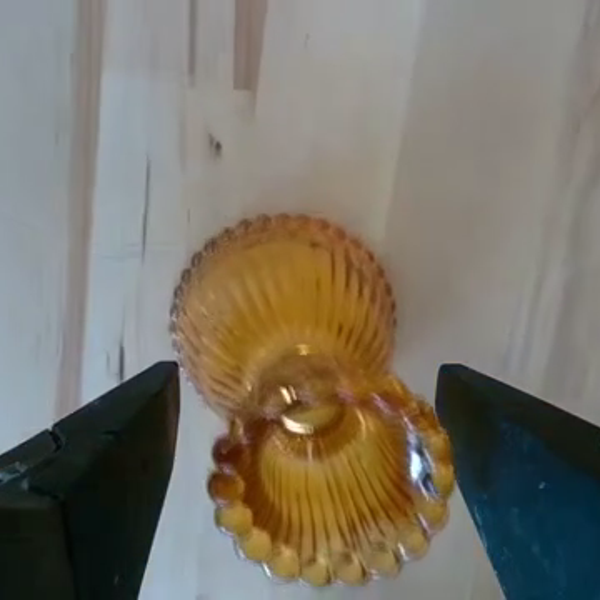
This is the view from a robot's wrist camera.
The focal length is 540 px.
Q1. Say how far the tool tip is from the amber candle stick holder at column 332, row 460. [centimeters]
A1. I estimate 1.6 cm.

